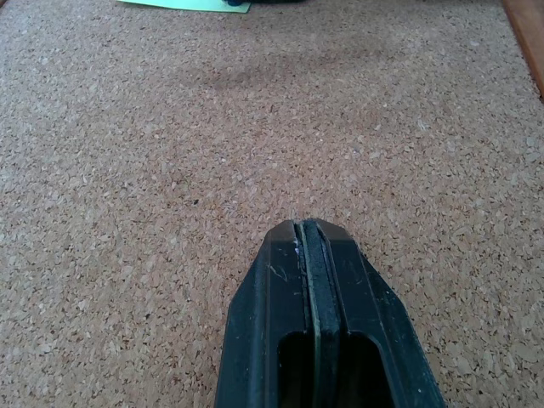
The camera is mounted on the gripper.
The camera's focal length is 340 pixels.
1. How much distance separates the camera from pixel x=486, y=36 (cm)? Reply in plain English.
About 15.0 centimeters from the camera.
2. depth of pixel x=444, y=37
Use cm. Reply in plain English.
It's roughly 15.1 centimeters from the lens.
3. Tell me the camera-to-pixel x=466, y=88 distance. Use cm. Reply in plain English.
Looks like 13.5 centimeters.
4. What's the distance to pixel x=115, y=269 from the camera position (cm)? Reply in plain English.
About 10.6 centimeters from the camera.
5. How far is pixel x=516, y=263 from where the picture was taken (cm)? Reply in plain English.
Roughly 9.9 centimeters from the viewpoint.
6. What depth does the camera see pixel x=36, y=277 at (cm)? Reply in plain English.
It's roughly 10.6 centimeters from the lens.
